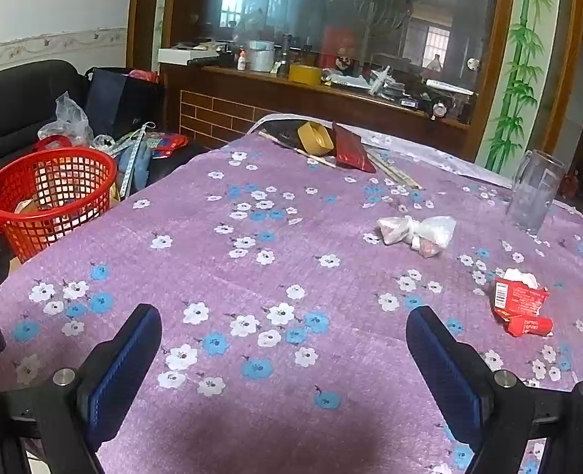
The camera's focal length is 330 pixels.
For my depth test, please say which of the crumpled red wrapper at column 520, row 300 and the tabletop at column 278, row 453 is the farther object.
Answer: The crumpled red wrapper, it's more distant.
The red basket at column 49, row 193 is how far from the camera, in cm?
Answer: That's 44.3 centimetres.
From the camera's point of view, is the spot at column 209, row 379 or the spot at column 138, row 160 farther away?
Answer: That's the spot at column 138, row 160.
